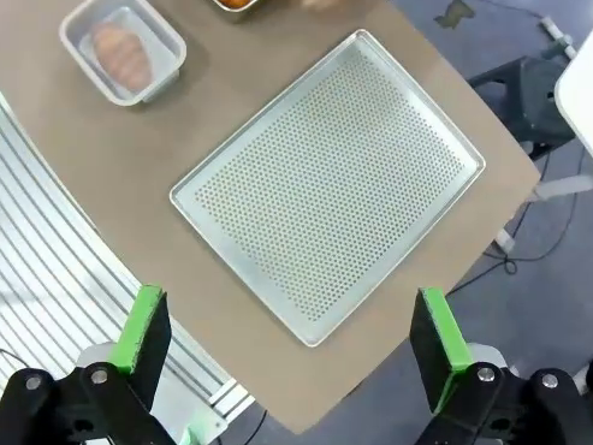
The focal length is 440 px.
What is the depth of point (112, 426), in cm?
7.5
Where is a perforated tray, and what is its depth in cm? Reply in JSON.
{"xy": [321, 193], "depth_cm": 64.0}
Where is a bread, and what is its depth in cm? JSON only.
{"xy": [118, 48], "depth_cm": 59.3}
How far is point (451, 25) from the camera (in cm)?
173.0
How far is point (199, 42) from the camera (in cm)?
65.3
